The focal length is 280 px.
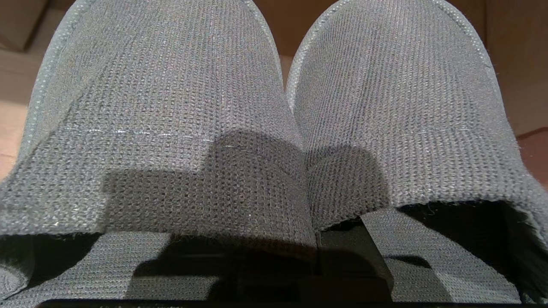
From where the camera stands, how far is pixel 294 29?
69.9 centimetres

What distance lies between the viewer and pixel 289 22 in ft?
2.31
